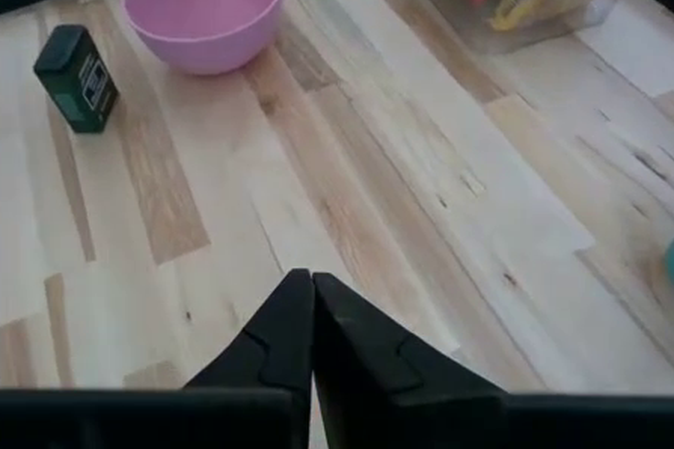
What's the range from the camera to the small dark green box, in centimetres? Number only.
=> 40.6
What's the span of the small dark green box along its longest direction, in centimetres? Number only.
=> 9.1
